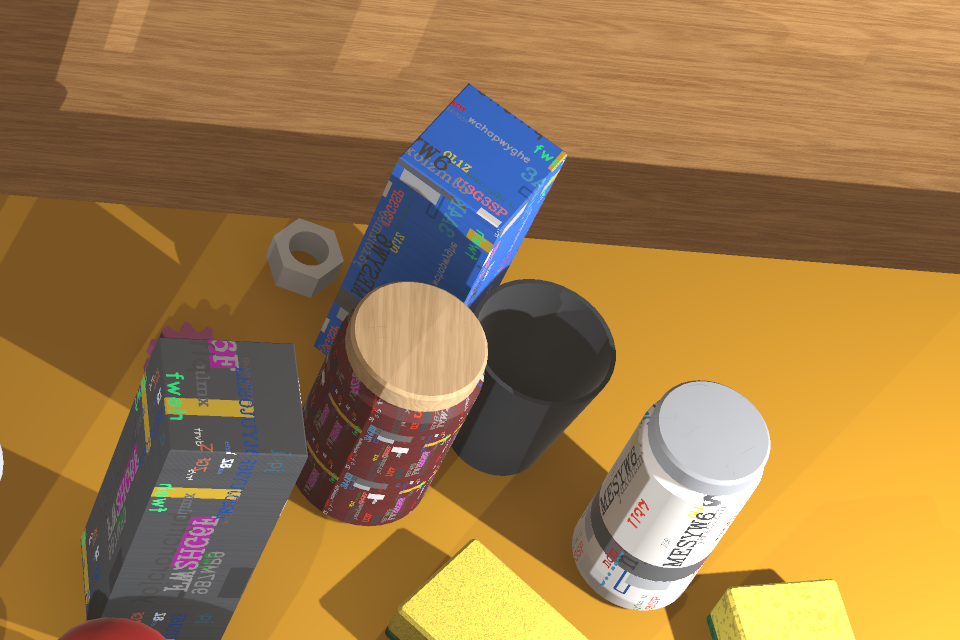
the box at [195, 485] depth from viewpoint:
1.65 meters
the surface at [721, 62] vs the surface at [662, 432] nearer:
the surface at [662, 432]
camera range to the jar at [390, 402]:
1.78 meters
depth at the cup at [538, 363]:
1.93 meters
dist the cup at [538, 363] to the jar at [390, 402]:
0.18 meters
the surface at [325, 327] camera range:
1.92 meters
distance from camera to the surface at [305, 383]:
1.92 meters
